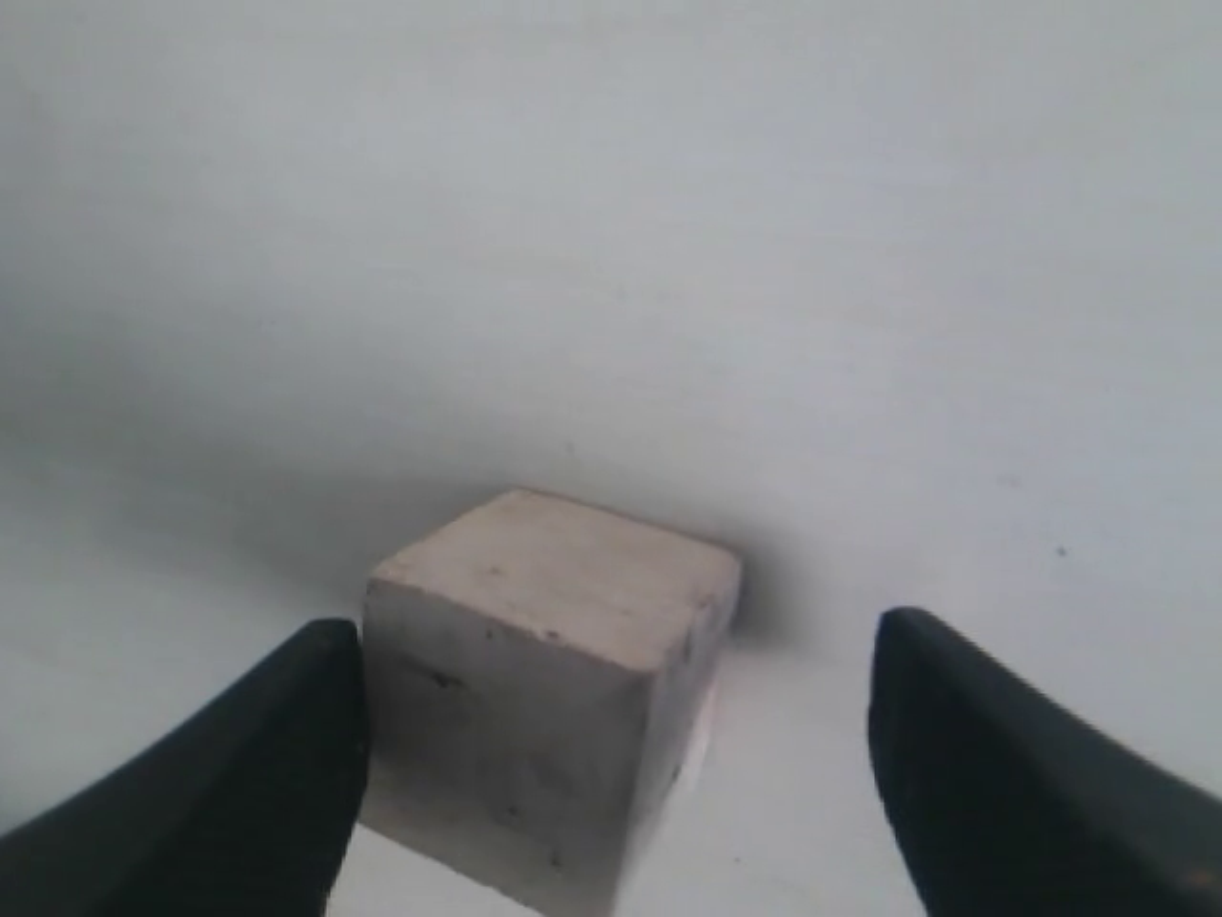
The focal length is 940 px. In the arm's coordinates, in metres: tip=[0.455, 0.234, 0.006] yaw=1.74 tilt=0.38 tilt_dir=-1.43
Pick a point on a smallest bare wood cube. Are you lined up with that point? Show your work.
Smallest bare wood cube: pixel (545, 639)
Where the gripper would land: (620, 686)
Gap right in the picture ≈ -0.004 m
Gap up in the picture ≈ 0.013 m
Picture right, in the arm's axes = (cos(yaw), sin(yaw)) = (cos(1.74), sin(1.74)) = (-0.168, 0.986)
Picture up, in the arm's axes = (-sin(yaw), cos(yaw)) = (-0.986, -0.168)
Move = gap right × picture right + gap up × picture up = -0.004 × (-0.168, 0.986) + 0.013 × (-0.986, -0.168) = (-0.012, -0.006) m
Target = tip + move = (0.455, 0.234) + (-0.012, -0.006) = (0.443, 0.228) m
Length of the move = √((-0.012)² + (-0.006)²) = 0.013 m
Lined up (within 0.02 m)? 0.013 < 0.02, so yes
